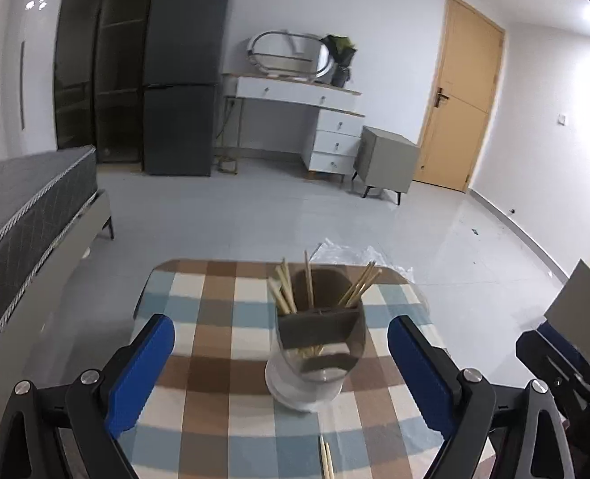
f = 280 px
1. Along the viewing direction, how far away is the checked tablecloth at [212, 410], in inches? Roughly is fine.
The depth is 12 inches.
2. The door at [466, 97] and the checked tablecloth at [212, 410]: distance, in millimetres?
Estimated: 3185 millimetres.
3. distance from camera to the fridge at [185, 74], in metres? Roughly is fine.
The camera is 1.35 metres from the fridge at [185, 74].
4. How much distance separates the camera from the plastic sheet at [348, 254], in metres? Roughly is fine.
Looks like 1.29 metres.
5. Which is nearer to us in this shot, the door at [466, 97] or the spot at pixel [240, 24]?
The spot at pixel [240, 24], it seems.
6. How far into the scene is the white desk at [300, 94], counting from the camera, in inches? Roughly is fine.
Its depth is about 64 inches.
